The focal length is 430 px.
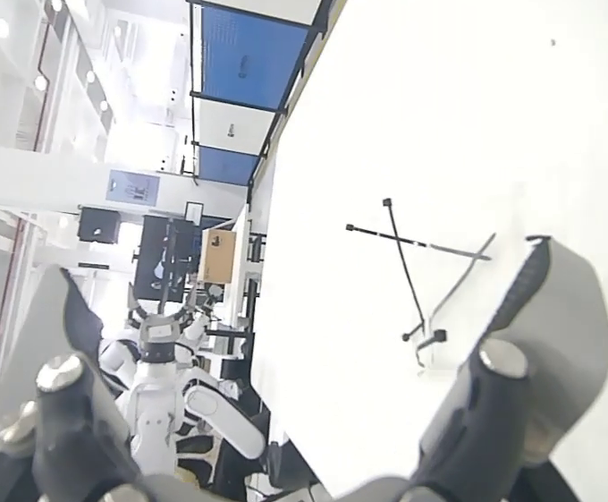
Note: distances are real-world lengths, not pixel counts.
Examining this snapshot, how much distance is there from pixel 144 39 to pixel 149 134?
161.8cm

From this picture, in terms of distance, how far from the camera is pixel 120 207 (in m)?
5.378

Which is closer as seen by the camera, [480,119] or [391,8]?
[480,119]

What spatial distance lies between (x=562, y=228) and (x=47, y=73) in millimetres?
8478

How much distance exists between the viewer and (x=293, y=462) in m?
1.956

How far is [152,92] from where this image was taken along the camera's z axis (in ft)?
22.660

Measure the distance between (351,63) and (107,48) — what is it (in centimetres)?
786.3

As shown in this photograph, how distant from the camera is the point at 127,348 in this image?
72.49 inches

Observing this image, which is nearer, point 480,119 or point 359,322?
point 480,119

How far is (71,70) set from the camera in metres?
6.777

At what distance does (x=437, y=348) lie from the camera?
0.797 feet

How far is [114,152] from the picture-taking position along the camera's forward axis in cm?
692.2

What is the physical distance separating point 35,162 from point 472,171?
6249 mm

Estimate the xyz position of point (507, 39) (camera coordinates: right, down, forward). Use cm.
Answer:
(10.8, -11.2, 21.8)

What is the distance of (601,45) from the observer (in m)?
0.162

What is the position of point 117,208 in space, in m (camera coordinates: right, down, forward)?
(-2.522, -0.588, 5.381)

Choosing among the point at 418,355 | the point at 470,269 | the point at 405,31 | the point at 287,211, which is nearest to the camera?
the point at 470,269

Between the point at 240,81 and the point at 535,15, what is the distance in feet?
13.536

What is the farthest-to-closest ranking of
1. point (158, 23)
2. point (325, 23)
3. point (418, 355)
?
point (158, 23)
point (325, 23)
point (418, 355)

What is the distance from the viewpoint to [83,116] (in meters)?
6.910

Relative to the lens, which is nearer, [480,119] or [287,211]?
[480,119]

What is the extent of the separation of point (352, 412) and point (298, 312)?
24.2cm

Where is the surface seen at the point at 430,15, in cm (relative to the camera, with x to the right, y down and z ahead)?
(9.5, -17.5, 30.3)
